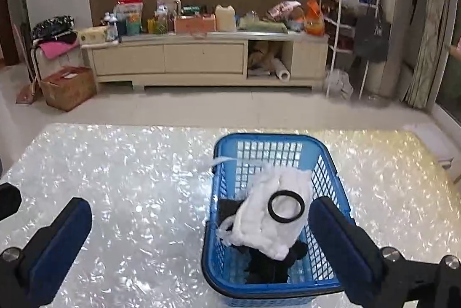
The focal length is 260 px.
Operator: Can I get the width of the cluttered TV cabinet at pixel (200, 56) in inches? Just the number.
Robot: 14.2
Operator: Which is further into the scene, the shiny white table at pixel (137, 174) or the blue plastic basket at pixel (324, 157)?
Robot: shiny white table
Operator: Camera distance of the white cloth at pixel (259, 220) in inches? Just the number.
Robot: 11.6
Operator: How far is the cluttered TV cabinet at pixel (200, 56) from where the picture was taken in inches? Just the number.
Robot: 67.1
